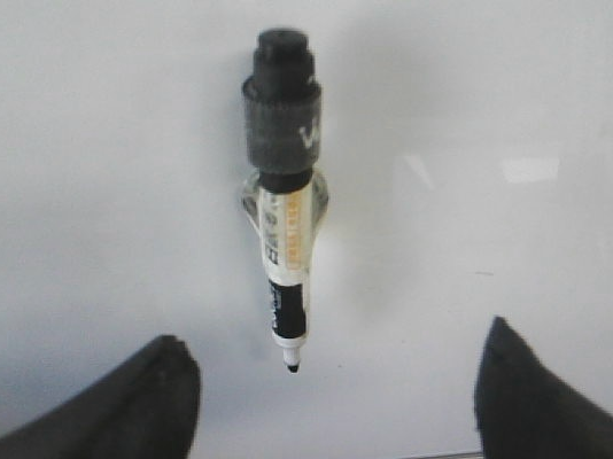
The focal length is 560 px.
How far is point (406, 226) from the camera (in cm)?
21.7
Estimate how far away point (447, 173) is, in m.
0.201
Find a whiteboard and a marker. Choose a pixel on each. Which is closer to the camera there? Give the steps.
Whiteboard: at (512, 161), depth ≈ 20.0 cm
Marker: at (285, 194), depth ≈ 16.9 cm
Depths: 16.9 < 20.0
Closer to the camera: marker
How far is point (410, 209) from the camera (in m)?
0.211
